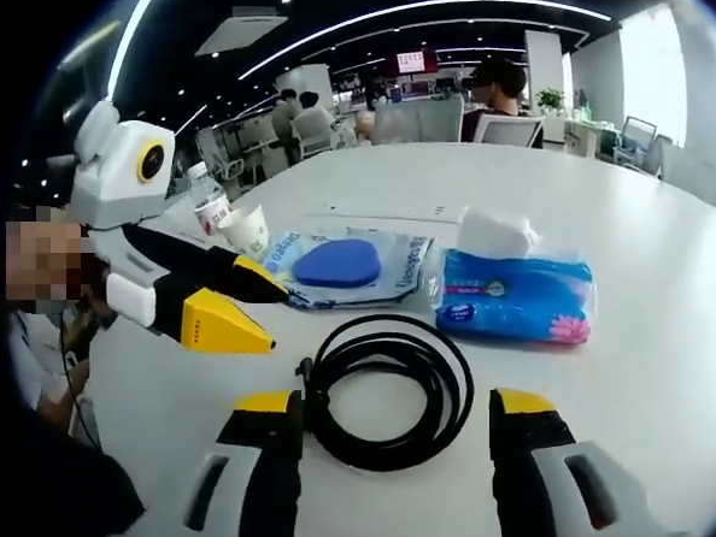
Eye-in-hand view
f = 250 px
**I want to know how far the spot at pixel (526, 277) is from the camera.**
17.4 centimetres.

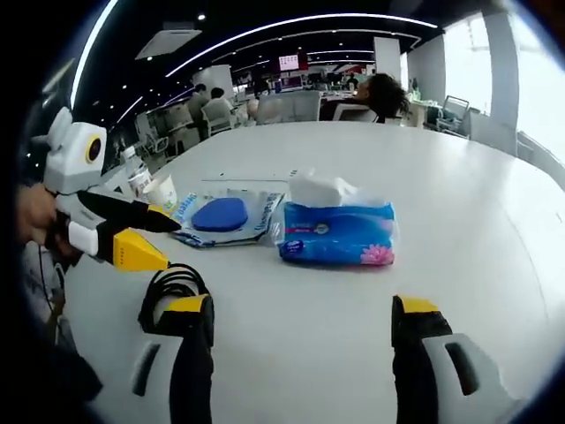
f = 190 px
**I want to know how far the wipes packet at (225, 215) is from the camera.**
29.3 centimetres.

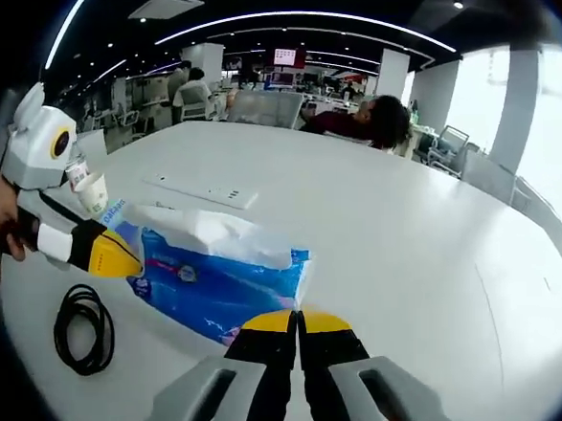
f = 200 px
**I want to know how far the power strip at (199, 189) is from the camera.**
38.7 centimetres.

